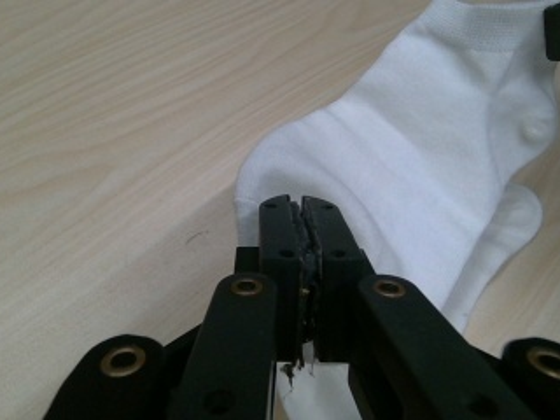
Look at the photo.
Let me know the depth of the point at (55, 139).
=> 7.6 inches
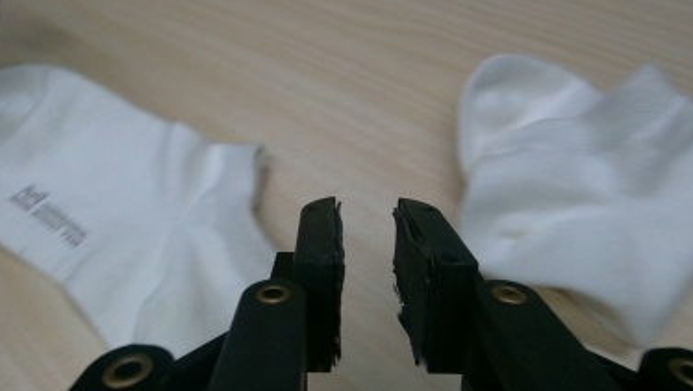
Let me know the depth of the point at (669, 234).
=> 4.2 inches
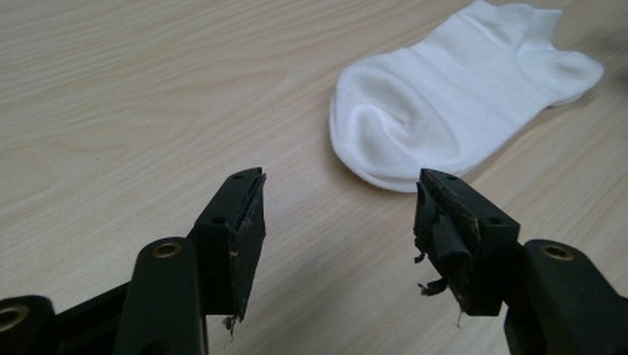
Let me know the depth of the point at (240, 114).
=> 6.7 inches
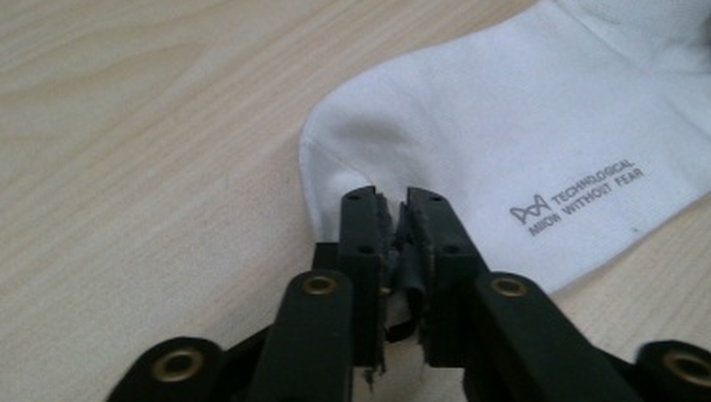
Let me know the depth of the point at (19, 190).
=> 4.6 inches
